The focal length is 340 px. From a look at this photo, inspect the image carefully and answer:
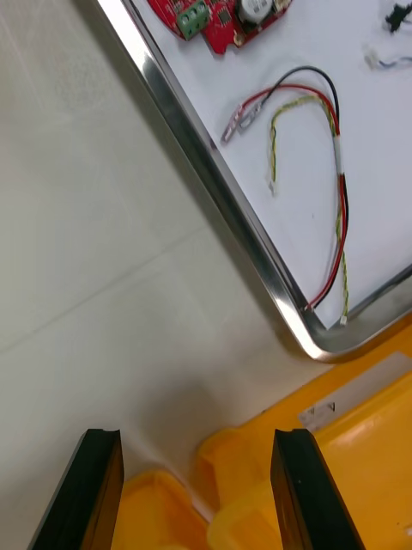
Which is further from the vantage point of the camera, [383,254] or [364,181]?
[383,254]

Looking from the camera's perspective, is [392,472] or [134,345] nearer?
[134,345]

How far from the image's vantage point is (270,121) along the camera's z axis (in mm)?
211

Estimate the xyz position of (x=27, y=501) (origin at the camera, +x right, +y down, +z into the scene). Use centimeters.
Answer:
(-12.9, 17.0, 25.1)

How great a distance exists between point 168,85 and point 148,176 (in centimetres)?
5.1

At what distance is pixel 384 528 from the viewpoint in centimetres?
35.5

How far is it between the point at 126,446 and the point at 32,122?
231 mm

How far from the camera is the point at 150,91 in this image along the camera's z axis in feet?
0.598

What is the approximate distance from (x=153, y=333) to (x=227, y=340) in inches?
2.21

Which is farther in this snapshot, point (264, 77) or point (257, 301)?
point (257, 301)

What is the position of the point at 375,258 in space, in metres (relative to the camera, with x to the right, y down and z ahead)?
(0.135, -0.013, 0.256)

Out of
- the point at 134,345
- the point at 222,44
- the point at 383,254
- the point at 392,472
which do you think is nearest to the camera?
the point at 222,44

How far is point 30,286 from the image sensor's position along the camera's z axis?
0.688 ft

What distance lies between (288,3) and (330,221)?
0.131 meters

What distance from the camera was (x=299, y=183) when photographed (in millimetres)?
227

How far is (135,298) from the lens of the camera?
8.91 inches

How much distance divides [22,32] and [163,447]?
28.5cm

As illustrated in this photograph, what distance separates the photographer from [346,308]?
264 millimetres

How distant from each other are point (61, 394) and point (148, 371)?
0.202 ft

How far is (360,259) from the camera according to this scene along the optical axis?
10.01 inches

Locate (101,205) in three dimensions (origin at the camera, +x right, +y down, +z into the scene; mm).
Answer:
(-59, -42, 205)

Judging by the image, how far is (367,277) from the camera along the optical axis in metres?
0.260

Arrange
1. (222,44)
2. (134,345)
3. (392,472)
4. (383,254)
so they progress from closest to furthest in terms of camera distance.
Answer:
(222,44), (134,345), (383,254), (392,472)
